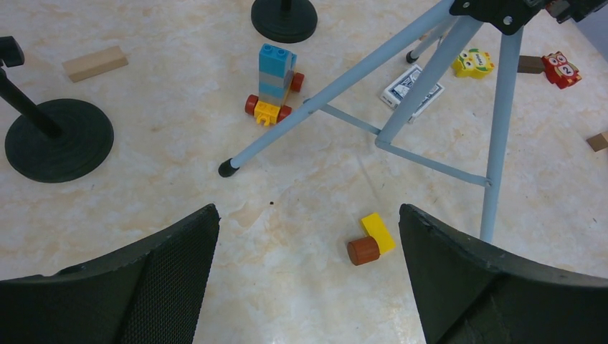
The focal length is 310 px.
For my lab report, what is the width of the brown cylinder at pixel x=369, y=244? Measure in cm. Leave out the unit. 3.7
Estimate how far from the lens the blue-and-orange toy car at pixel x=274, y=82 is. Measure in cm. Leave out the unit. 38.1
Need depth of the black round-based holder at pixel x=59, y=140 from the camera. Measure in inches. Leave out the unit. 14.3
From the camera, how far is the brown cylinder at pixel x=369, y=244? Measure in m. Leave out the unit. 0.369
